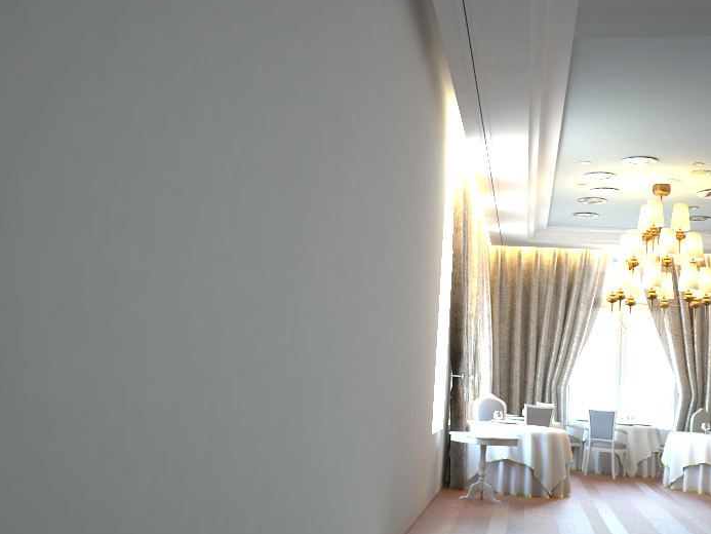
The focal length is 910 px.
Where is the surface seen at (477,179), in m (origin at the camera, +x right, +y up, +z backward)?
(1.62, 1.17, -12.27)

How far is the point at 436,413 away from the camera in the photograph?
38.1ft

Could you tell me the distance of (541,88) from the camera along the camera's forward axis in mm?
8574

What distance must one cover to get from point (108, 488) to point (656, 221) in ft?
37.4

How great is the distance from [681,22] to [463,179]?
4391 millimetres

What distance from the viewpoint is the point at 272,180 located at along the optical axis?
3492mm

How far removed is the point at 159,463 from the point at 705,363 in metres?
16.4

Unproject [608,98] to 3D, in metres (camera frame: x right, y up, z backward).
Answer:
(2.55, 1.70, -9.39)

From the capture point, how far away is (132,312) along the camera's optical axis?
7.51 ft

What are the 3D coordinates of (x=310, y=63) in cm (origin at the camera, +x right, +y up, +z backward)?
(-20, 90, -400)

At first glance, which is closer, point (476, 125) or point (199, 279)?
point (199, 279)

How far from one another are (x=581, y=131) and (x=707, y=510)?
16.5 feet

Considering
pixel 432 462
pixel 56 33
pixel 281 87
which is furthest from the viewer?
pixel 432 462

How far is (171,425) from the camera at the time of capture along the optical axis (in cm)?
259

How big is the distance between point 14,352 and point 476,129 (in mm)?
8517

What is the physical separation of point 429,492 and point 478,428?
6.16ft

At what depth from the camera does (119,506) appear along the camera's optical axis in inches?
89.0

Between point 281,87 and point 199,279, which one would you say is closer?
point 199,279

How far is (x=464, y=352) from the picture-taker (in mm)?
12037

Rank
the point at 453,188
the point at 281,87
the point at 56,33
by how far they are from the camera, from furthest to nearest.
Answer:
the point at 453,188 > the point at 281,87 > the point at 56,33

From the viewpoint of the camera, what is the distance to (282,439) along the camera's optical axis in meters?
3.82

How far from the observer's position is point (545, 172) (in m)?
12.5

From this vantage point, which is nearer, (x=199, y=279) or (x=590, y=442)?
(x=199, y=279)
